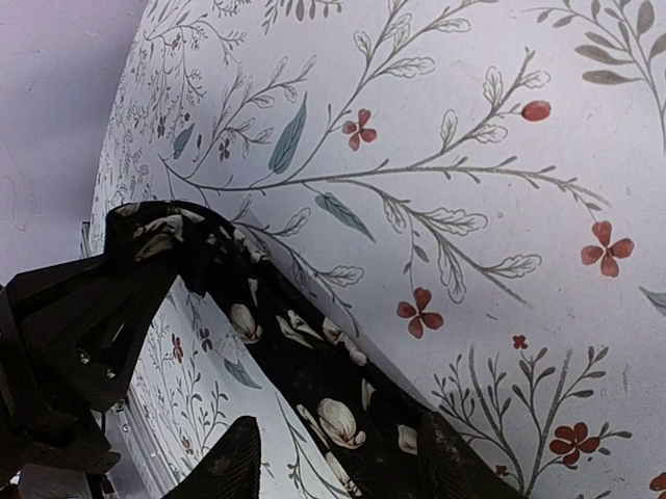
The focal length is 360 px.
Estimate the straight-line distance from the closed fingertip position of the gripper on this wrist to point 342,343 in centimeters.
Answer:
2.9

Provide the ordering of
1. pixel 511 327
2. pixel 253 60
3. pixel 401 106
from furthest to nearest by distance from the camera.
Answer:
pixel 253 60
pixel 401 106
pixel 511 327

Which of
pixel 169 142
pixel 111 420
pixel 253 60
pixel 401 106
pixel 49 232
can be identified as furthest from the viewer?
pixel 49 232

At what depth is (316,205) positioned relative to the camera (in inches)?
5.02

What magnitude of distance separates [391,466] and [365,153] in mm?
102

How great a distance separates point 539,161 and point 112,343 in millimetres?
183

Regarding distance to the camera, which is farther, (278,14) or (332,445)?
(278,14)

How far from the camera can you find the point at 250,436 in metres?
0.082

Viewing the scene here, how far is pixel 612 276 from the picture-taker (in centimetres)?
6.5

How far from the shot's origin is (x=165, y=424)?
9.56 inches

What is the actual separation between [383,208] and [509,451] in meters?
0.082

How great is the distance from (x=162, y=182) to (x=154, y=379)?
0.519ft

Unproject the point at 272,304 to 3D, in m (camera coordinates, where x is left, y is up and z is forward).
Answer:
(0.023, -0.021, 0.130)

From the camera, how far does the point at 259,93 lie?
0.153 metres

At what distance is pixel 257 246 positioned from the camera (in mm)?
151

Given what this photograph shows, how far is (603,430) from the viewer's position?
0.205ft

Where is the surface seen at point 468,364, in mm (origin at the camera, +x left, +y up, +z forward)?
(-37, -32, 89)

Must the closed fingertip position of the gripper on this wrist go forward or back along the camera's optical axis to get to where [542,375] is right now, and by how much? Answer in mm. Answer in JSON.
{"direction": "back", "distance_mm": 18}

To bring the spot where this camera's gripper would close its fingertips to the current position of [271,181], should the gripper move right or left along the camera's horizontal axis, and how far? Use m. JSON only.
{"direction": "left", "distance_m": 0.028}

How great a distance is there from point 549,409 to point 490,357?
0.022 metres

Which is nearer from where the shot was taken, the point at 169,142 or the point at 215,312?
the point at 215,312

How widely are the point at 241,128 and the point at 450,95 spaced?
4.16 inches

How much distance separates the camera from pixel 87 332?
0.126 metres

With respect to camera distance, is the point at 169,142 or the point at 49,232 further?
the point at 49,232

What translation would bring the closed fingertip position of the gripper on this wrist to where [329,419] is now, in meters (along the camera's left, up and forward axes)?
(0.003, -0.007, 0.019)

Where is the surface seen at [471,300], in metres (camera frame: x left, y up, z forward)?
(-0.037, -0.014, 0.089)

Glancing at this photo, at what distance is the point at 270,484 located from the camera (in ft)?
0.493
